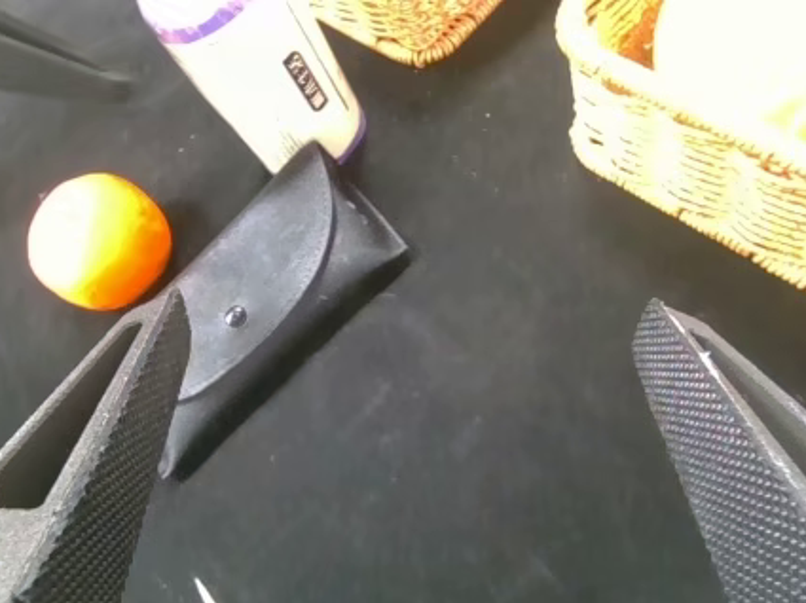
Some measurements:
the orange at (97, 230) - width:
7.2 cm
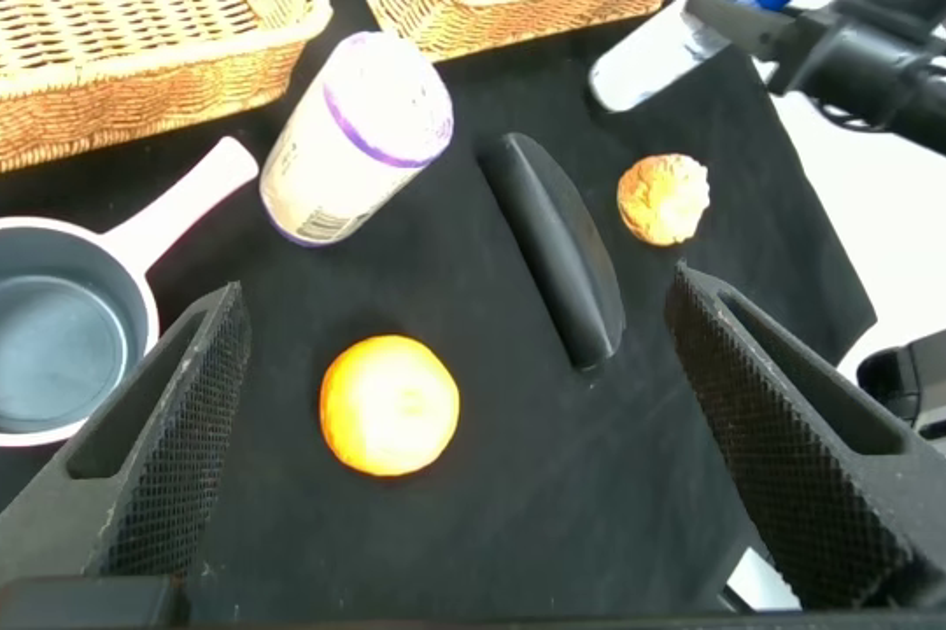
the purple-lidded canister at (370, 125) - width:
6.0 cm
